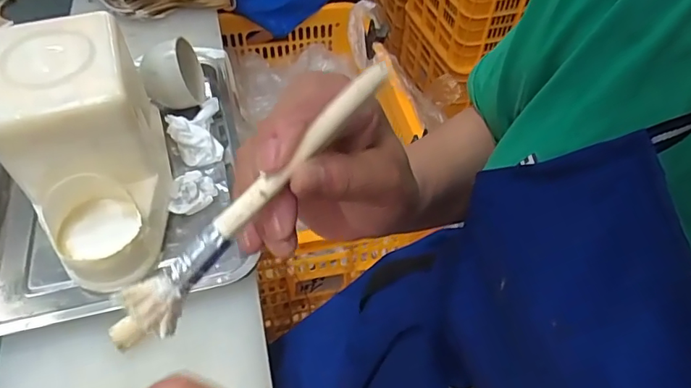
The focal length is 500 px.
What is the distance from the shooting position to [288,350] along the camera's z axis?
1.841 ft

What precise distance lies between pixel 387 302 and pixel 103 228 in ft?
0.98

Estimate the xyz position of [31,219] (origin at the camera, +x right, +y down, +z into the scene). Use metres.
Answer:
(-0.346, 0.028, 0.553)

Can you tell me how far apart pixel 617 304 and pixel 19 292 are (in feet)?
1.78

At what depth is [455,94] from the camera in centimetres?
99.5

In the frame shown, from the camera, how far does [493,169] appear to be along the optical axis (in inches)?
11.93

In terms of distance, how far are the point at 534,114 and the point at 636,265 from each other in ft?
0.38

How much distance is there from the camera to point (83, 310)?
1.598 feet

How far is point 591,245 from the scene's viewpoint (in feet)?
0.73

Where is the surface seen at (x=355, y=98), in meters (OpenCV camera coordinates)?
(0.004, -0.040, 0.212)

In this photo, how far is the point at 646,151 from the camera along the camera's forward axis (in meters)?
0.21

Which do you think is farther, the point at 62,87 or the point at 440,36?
the point at 440,36

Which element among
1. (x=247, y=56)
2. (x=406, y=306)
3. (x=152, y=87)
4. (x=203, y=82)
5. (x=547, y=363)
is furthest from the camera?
(x=247, y=56)

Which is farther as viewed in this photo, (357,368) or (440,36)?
(440,36)

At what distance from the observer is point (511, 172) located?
283mm

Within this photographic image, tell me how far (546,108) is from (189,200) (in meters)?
0.41

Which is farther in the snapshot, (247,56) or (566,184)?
(247,56)

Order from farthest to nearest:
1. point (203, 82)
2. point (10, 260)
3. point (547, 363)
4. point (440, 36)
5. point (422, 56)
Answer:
point (422, 56), point (440, 36), point (203, 82), point (10, 260), point (547, 363)

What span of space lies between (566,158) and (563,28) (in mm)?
89

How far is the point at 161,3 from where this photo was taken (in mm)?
867

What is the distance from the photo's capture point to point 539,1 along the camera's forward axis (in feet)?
1.03

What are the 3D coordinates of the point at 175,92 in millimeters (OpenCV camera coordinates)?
(-226, -136, 670)

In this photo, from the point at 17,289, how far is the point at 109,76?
0.24m
